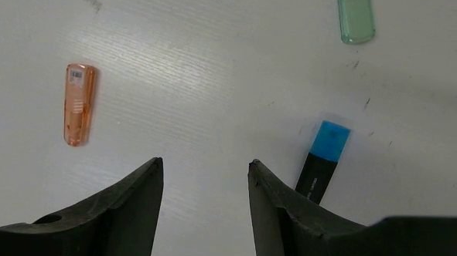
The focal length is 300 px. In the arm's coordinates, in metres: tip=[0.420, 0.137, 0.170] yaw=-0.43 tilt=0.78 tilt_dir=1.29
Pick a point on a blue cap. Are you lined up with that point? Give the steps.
Blue cap: pixel (330, 140)
Where the gripper would land if it went straight down: (233, 130)
Gap right in the image ≈ 0.089 m
Gap up in the image ≈ -0.005 m
Image right, in the arm's axes = (cos(yaw), sin(yaw)) = (cos(-0.43), sin(-0.43)) = (0.909, -0.417)
Image up, in the arm's axes = (-sin(yaw), cos(yaw)) = (0.417, 0.909)
Move = gap right * image right + gap up * image up = 0.089 * (0.909, -0.417) + (-0.005) * (0.417, 0.909) = (0.079, -0.042) m
Goal = tip + move = (0.420, 0.137) + (0.079, -0.042) = (0.499, 0.095) m
Length of the move = sqrt(0.079^2 + (-0.042)^2) = 0.089 m
Lined up (within 0.02 m)? 0.089 >= 0.02, so no
